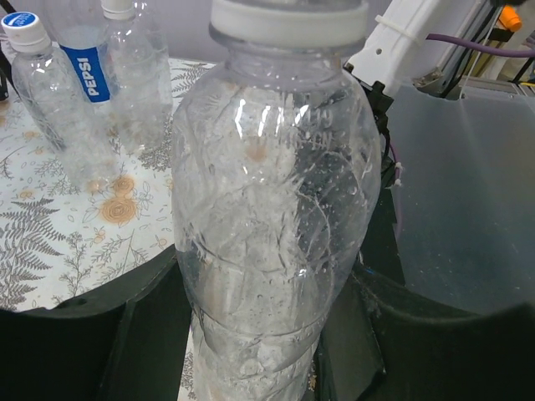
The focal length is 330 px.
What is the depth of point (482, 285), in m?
0.428
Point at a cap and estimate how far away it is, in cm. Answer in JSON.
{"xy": [25, 31], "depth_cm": 27.8}
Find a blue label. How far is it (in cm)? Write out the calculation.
Pixel: (84, 60)
Endpoints: (79, 49), (107, 99)
Size in the image = √((107 − 79)² + (99 − 49)²) = 57 px
Real size ≈ 7.3 cm
Distance = focal length × real size / size in the image = 330 × 7.3 / 57 = 42.3 cm
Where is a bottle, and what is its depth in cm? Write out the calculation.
Pixel: (47, 85)
Endpoints: (31, 114), (82, 87)
Size in the image = √((82 − 31)² + (114 − 87)²) = 58 px
Real size ≈ 5.7 cm
Distance = focal length × real size / size in the image = 330 × 5.7 / 58 = 32.4 cm
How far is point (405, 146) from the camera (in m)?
0.578
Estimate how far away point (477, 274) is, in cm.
43.7
